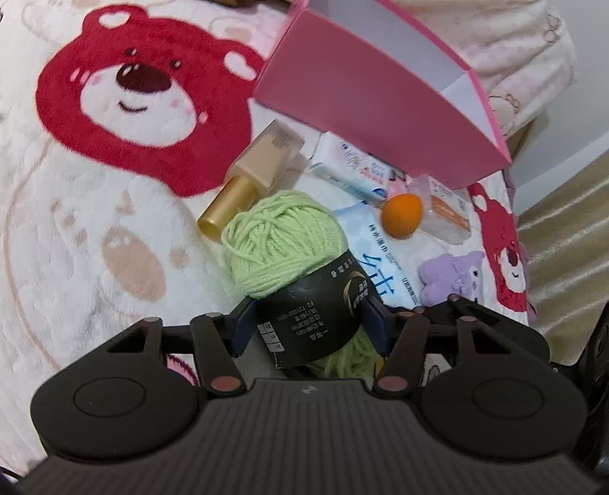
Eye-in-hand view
viewer distance to the spot at (316, 259) - 14 cm.
viewer distance to the spot at (315, 357) - 14 cm.
viewer distance to the spot at (459, 166) - 29 cm.
viewer distance to the spot at (166, 428) - 4 cm.
